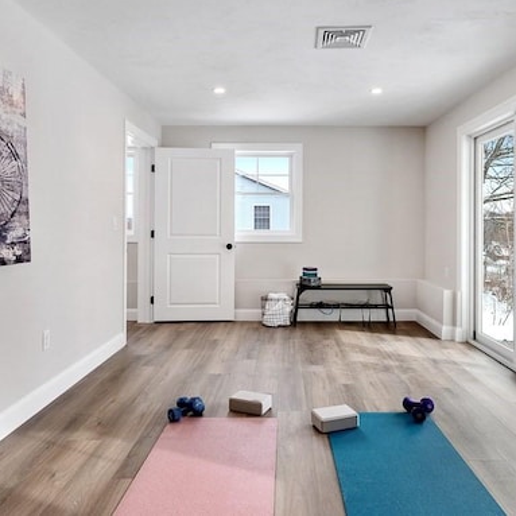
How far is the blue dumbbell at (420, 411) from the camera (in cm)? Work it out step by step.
Opposite edges: (402, 406), (434, 406)
Actual span ≈ 19.2 cm
Span in the image = 434 − 402 = 32 px
Focal length ≈ 440 px
Depth = focal length × actual span ÷ span in the image = 440 × 19.2 ÷ 32 = 264.0 cm
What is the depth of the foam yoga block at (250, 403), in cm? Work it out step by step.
Opposite edges: (228, 400), (272, 406)
Actual span ≈ 26.7 cm
Span in the image = √((272 − 228)² + (406 − 400)²) = 44 px
Depth = focal length × actual span ÷ span in the image = 440 × 26.7 ÷ 44 = 267.0 cm
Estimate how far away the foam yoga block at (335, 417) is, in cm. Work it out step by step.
Opposite edges: (311, 422), (358, 414)
Actual span ≈ 26.8 cm
Span in the image = √((358 − 311)² + (422 − 414)²) = 48 px
Depth = focal length × actual span ÷ span in the image = 440 × 26.8 ÷ 48 = 245.7 cm
